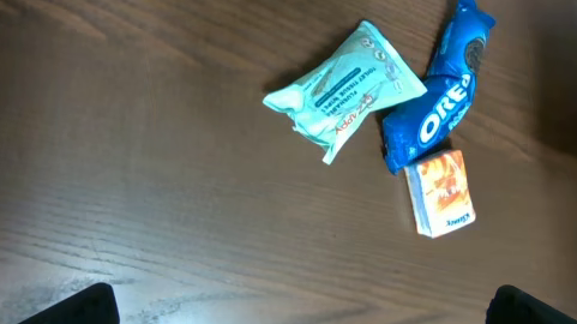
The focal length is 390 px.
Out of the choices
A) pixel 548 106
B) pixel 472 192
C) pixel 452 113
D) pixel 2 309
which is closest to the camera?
pixel 2 309

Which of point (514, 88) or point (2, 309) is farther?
point (514, 88)

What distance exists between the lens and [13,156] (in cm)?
29.1

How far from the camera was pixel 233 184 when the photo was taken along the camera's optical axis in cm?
33.6

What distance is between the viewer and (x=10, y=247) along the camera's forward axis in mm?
292

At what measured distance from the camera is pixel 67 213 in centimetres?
30.2

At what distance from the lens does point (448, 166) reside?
1.185ft

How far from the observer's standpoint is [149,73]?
31.5 centimetres

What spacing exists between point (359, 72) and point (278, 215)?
0.141 m

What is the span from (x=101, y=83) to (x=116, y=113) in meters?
0.025

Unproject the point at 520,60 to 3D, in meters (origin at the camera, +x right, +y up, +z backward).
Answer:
(0.253, 0.111, -0.417)

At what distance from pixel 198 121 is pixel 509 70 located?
0.331 metres

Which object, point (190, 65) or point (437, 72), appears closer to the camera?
point (190, 65)

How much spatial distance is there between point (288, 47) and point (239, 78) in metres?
0.053

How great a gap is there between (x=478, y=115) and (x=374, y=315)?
9.09 inches

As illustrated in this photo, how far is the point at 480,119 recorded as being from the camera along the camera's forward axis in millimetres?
404

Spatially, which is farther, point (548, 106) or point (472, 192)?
point (548, 106)

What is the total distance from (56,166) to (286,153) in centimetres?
18.1

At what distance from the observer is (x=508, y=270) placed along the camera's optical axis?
16.51 inches

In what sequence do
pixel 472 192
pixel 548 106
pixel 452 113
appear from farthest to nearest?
pixel 548 106 → pixel 472 192 → pixel 452 113

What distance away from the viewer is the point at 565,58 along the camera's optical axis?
0.435 meters

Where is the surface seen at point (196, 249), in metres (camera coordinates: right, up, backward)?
(-0.078, -0.073, -0.329)

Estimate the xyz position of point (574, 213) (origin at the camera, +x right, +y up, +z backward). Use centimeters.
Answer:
(33.7, -6.0, -44.4)
